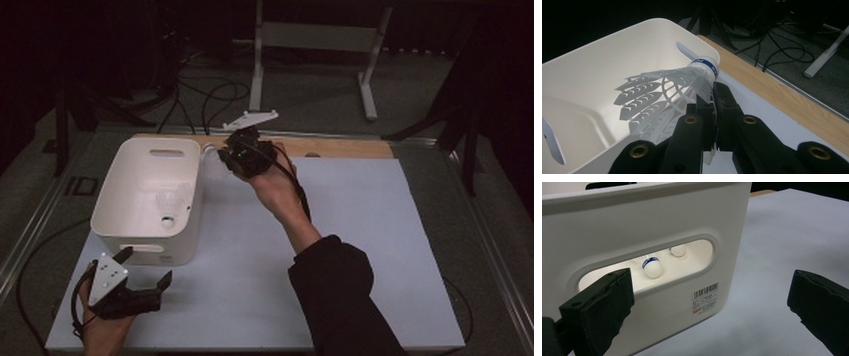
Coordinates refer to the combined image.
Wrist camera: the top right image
Query: What's the depth of the spot at pixel (723, 122) in this frame? Answer in inches.
Result: Around 3 inches
Query: So how far away from us is the spot at pixel (572, 161) in this picture? Answer in inches.
Result: Around 8 inches
Query: Depth estimate for the spot at pixel (676, 35), please. Answer in inches.
Result: Around 12 inches
Query: Nearer to camera: the spot at pixel (613, 70), or the spot at pixel (633, 10)?
Result: The spot at pixel (613, 70)
Query: How far from the camera would you say the spot at pixel (636, 35) is? Answer in inches.
Result: Around 12 inches
Query: From where this photo was taken, how far away is the spot at pixel (734, 43)? Answer in inches.
Result: Around 60 inches
